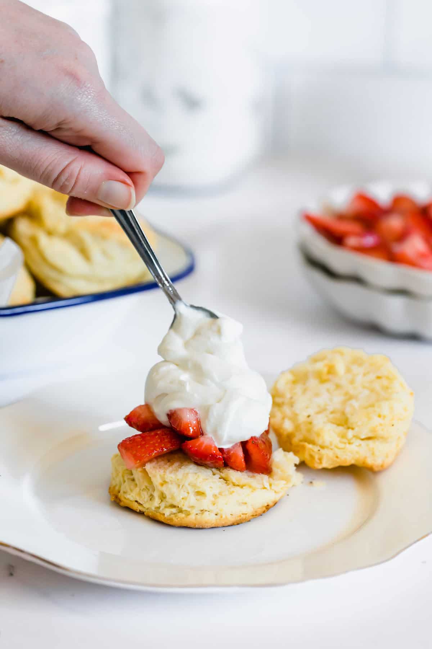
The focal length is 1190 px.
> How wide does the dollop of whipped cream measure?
around 2.0 inches
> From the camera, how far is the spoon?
around 17.8 inches
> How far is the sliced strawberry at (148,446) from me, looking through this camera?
around 17.0 inches
